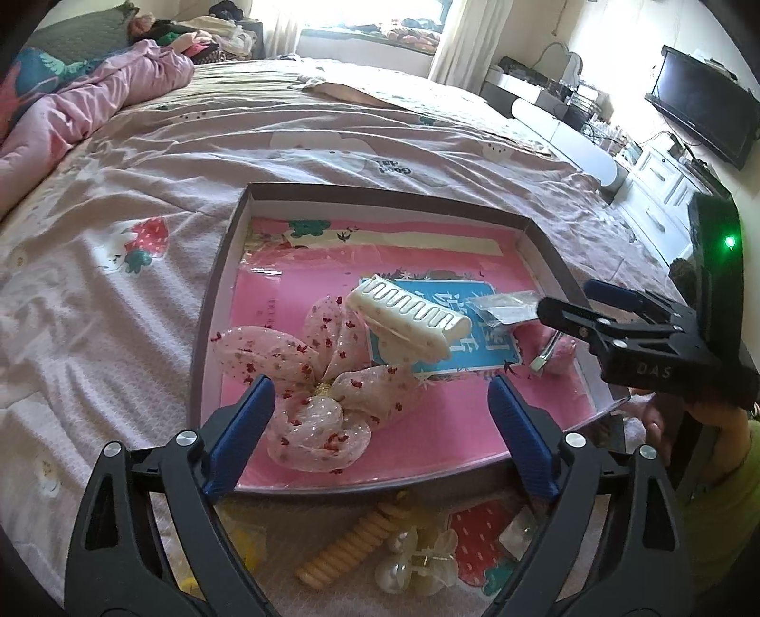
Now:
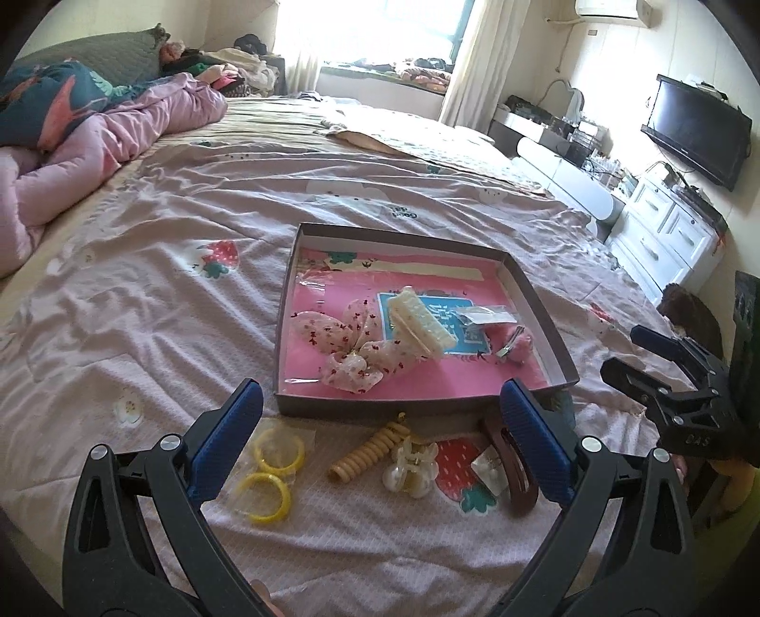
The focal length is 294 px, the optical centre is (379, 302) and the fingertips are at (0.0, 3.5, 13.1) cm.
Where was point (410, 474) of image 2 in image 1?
[416, 576]
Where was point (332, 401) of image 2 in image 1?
[286, 493]
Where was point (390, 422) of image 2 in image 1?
[383, 502]
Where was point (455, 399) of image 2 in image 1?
[482, 463]
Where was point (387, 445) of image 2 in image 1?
[379, 537]
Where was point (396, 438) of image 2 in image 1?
[393, 527]
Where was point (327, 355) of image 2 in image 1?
[277, 400]
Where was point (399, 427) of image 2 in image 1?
[397, 512]
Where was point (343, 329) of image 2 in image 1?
[302, 352]
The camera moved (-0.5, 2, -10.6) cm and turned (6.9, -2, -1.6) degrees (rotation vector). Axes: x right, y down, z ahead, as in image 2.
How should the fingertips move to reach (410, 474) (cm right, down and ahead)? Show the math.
Match in image 1: (416, 576)
Lens distortion: too large to triangulate
Depth by eye ~ 18.2 cm
Right of the camera ~ 2.2 cm
Down from the camera ~ 12.2 cm
Offset = (right, down, depth) - fingertips = (2.2, 12.2, 18.2) - (0.0, 3.5, 13.1) = (2.2, 8.7, 5.1) cm
Would closing now pinch that exact spot? no
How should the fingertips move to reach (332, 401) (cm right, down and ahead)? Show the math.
Match in image 1: (286, 493)
Lens distortion: too large to triangulate
Depth by eye ~ 19.3 cm
Right of the camera ~ -3.2 cm
Down from the camera ~ 6.8 cm
Offset = (right, down, depth) - fingertips = (-3.2, 6.8, 19.3) - (0.0, 3.5, 13.1) = (-3.2, 3.3, 6.2) cm
Would closing now pinch that exact spot? no
